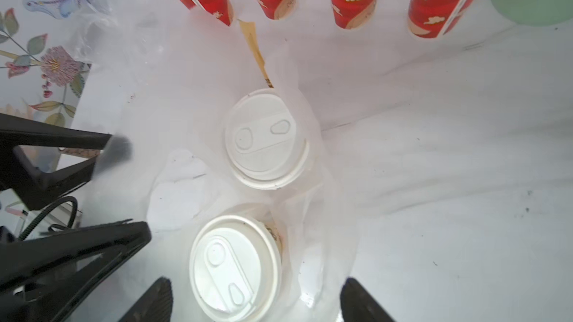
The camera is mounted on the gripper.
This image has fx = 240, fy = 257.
Which ways, and how much each, should the gripper shift so its fingertips land on the white-lidded cup @ <266, 143> in m? No need to be exact. Tell me briefly.
Should be 0.01 m right, 0.00 m up and 0.13 m forward.
